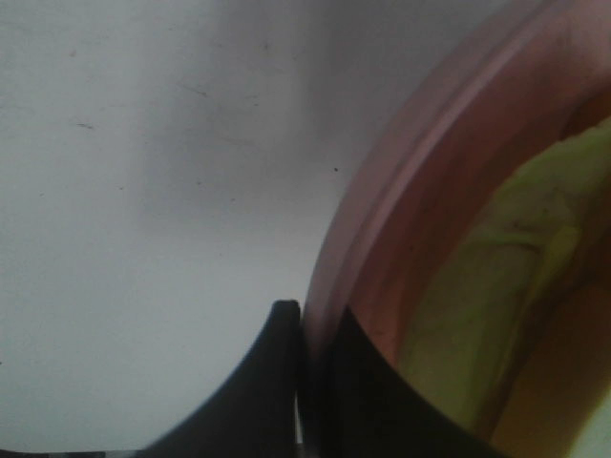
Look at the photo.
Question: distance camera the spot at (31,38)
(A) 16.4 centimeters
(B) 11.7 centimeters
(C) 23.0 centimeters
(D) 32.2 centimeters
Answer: A

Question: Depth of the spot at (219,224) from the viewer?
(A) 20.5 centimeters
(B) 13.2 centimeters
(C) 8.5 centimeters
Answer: A

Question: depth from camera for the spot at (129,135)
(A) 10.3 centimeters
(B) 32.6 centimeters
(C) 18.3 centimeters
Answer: C

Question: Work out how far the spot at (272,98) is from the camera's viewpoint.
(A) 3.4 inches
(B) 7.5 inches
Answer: B

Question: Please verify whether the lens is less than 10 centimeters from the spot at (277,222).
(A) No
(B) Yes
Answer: A

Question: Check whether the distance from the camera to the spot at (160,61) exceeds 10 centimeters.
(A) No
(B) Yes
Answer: B

